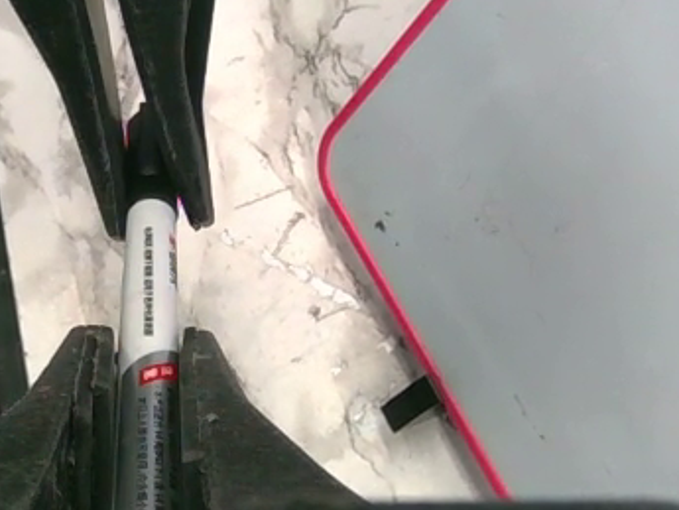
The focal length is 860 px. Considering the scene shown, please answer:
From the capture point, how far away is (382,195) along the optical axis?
383mm

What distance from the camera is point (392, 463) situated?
1.297ft

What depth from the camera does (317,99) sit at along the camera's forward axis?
0.454 m

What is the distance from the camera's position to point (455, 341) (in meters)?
0.367

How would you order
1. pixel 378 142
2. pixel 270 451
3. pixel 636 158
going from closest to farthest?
1. pixel 270 451
2. pixel 636 158
3. pixel 378 142

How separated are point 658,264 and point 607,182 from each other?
0.032 meters

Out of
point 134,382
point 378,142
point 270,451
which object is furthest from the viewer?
point 378,142

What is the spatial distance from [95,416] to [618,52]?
0.241m

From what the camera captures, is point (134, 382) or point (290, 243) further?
point (290, 243)

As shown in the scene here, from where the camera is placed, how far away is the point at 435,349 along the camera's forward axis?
37.7 centimetres

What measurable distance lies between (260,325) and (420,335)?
8.0cm

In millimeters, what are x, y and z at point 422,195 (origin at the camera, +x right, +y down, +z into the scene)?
(33, -25, 367)

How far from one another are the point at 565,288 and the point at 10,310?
26.6 centimetres

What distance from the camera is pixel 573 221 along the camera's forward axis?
12.58 inches

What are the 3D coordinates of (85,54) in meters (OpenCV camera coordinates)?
(-0.047, -0.037, 0.153)

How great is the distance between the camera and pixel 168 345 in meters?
0.134

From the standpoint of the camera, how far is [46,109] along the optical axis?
1.497 ft

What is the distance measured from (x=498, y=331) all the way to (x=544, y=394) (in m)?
0.029

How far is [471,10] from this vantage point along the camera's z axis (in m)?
0.334

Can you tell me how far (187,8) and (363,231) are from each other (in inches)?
9.69

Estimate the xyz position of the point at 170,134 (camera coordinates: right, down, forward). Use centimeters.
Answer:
(-3.4, -2.4, 16.5)

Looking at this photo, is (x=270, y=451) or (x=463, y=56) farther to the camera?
(x=463, y=56)

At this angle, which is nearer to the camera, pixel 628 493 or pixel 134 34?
pixel 134 34
